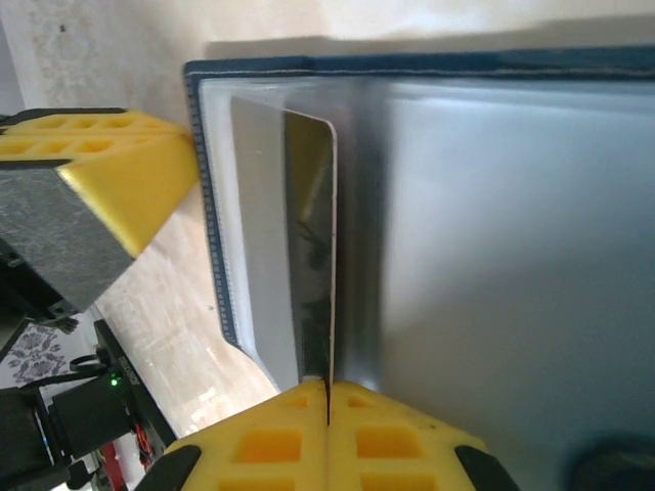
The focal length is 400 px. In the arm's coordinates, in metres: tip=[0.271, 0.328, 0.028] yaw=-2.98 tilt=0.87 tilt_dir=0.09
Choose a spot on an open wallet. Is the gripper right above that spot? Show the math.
Open wallet: pixel (511, 257)
Where the gripper would land: (382, 369)
Error right in the picture ≈ 0.027 m
Error up in the picture ≈ 0.040 m
Picture right, in the arm's axes = (cos(yaw), sin(yaw)) = (cos(-2.98), sin(-2.98)) = (-0.987, -0.161)
Picture up, in the arm's axes = (-sin(yaw), cos(yaw)) = (0.161, -0.987)
Move = error right × picture right + error up × picture up = 0.027 × (-0.987, -0.161) + 0.040 × (0.161, -0.987) = (-0.020, -0.044) m
Goal = tip + move = (0.271, 0.328) + (-0.020, -0.044) = (0.251, 0.284) m
Length of the move = √((-0.020)² + (-0.044)²) = 0.048 m
Lined up (within 0.02 m)? 0.048 ≥ 0.02, so no
